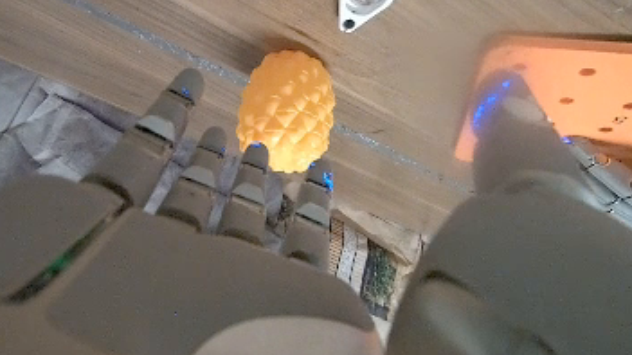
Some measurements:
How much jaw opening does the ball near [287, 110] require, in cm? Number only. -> 7.6
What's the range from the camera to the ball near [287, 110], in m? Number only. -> 0.314
